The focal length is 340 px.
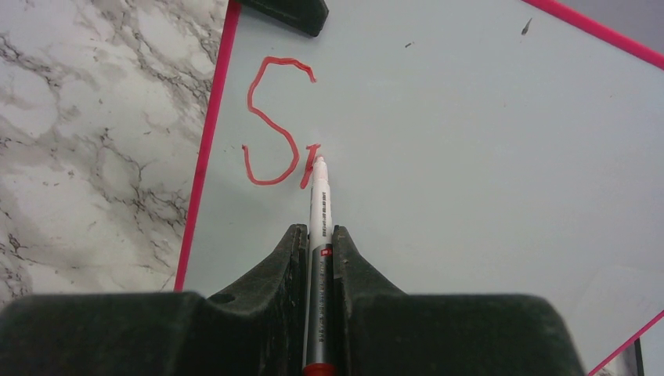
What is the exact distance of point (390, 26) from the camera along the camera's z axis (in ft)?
0.554

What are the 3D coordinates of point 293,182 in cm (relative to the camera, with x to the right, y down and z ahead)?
(-2.5, -0.5, 20.9)

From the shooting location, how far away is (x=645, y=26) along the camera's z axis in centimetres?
43.2

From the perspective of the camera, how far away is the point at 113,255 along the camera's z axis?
292 millimetres

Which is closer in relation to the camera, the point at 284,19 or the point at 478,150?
the point at 284,19

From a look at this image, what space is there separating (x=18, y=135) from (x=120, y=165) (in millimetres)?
86

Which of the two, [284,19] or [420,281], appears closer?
[284,19]

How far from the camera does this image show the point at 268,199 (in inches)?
8.41

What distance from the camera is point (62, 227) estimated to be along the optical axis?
0.287 meters

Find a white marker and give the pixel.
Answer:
[319,212]

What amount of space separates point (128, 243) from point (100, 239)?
0.074 feet

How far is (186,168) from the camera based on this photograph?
343 millimetres

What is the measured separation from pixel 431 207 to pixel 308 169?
8.7 cm

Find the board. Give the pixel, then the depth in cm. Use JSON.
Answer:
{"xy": [470, 156], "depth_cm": 21.1}

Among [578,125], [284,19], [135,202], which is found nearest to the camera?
[284,19]

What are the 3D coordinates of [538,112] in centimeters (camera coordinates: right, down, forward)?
(12.1, -4.6, 20.0)

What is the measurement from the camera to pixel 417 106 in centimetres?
19.2

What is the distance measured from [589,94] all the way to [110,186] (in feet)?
1.243

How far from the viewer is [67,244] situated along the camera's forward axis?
0.284m
